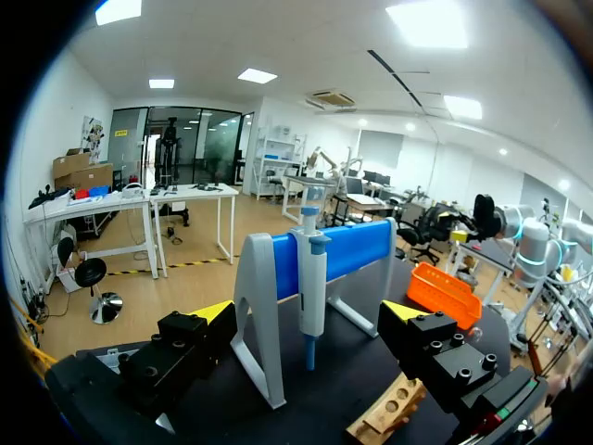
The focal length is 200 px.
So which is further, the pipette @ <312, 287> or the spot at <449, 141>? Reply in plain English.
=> The spot at <449, 141> is the more distant one.
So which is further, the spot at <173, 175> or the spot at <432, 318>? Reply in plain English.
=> The spot at <173, 175> is the more distant one.
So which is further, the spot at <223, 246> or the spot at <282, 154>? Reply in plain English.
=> The spot at <282, 154> is the more distant one.
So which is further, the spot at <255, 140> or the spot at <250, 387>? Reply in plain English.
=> The spot at <255, 140> is the more distant one.
